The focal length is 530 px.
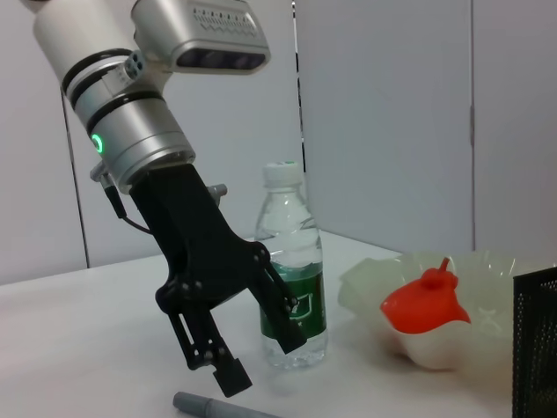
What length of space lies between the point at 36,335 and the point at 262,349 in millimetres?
269

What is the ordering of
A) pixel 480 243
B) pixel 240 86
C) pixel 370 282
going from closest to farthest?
pixel 370 282 → pixel 480 243 → pixel 240 86

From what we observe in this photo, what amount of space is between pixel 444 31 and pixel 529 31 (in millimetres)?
121

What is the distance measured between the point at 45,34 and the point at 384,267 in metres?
0.394

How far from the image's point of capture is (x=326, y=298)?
0.650 m

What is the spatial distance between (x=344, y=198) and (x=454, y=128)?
28.6cm

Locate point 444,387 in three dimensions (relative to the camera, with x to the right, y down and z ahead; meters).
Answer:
(0.133, 0.143, 0.427)

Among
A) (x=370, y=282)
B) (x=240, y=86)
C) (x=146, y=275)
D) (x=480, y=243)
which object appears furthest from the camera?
(x=240, y=86)

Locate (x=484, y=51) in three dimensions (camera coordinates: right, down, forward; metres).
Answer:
(0.239, -0.183, 0.622)

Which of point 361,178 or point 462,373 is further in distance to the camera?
point 361,178

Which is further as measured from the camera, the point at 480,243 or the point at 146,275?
the point at 146,275

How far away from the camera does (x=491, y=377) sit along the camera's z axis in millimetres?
437

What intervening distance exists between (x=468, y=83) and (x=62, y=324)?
56.3cm

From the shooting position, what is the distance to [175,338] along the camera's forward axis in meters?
0.565

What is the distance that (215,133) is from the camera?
0.941 m

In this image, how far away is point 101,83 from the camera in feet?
1.102

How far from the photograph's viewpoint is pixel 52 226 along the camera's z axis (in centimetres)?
85.1

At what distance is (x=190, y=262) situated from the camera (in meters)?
0.325

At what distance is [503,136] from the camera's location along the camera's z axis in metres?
0.618

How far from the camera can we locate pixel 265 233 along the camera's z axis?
1.500 ft

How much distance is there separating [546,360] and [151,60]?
0.300 meters

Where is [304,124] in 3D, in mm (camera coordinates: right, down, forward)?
(50, -159, 1003)

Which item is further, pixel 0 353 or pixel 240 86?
pixel 240 86
